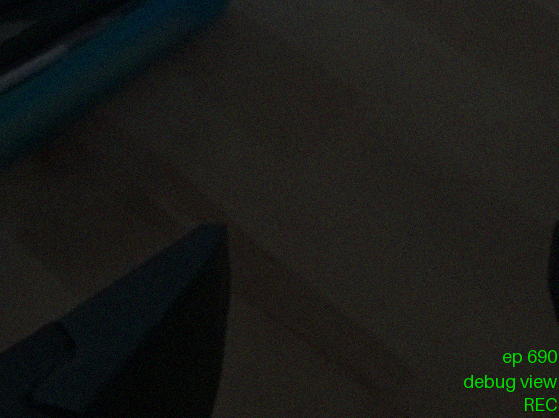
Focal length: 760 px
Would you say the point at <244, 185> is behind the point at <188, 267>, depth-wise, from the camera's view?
yes
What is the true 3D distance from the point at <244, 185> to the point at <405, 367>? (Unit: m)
0.090
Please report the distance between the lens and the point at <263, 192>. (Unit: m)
0.291
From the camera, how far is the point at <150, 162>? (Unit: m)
0.300
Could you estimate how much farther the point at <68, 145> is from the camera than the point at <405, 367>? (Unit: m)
0.045
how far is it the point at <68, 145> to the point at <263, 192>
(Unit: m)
0.080
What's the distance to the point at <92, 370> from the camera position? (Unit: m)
0.068
